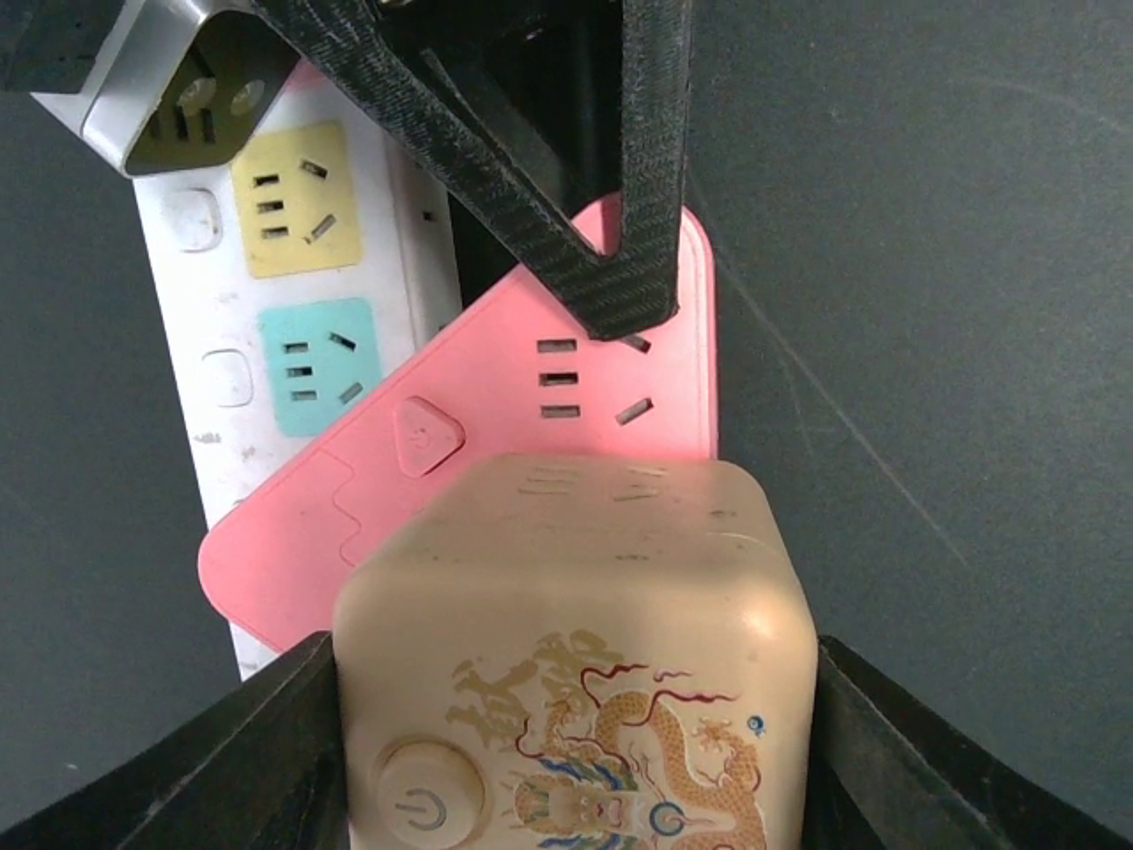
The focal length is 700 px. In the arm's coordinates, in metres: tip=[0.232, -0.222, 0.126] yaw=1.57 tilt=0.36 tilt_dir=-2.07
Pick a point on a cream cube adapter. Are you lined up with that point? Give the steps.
Cream cube adapter: pixel (576, 654)
Going straight down, the gripper lands at: (572, 670)
Offset right in the picture ≈ 0.006 m
Offset up in the picture ≈ 0.014 m
Picture right, in the arm's axes = (cos(yaw), sin(yaw)) = (cos(1.57), sin(1.57)) = (0.001, 1.000)
Picture up, in the arm's axes = (-sin(yaw), cos(yaw)) = (-1.000, 0.001)
Move = offset right × picture right + offset up × picture up = 0.006 × (0.001, 1.000) + 0.014 × (-1.000, 0.001) = (-0.014, 0.006) m
Goal = tip + move = (0.232, -0.222) + (-0.014, 0.006) = (0.218, -0.216) m
Length of the move = √((-0.014)² + 0.006²) = 0.015 m
Lined up (within 0.02 m)? 0.015 < 0.02, so yes
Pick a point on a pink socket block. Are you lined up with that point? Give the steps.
Pink socket block: pixel (514, 379)
Going straight down, the gripper lands at: (572, 670)
Offset right in the picture ≈ -0.026 m
Offset up in the picture ≈ 0.031 m
Picture right, in the arm's axes = (cos(yaw), sin(yaw)) = (cos(1.57), sin(1.57)) = (0.001, 1.000)
Picture up, in the arm's axes = (-sin(yaw), cos(yaw)) = (-1.000, 0.001)
Move = offset right × picture right + offset up × picture up = -0.026 × (0.001, 1.000) + 0.031 × (-1.000, 0.001) = (-0.031, -0.026) m
Goal = tip + move = (0.232, -0.222) + (-0.031, -0.026) = (0.201, -0.248) m
Length of the move = √((-0.031)² + (-0.026)²) = 0.040 m
Lined up (within 0.02 m)? 0.040 ≥ 0.02, so no
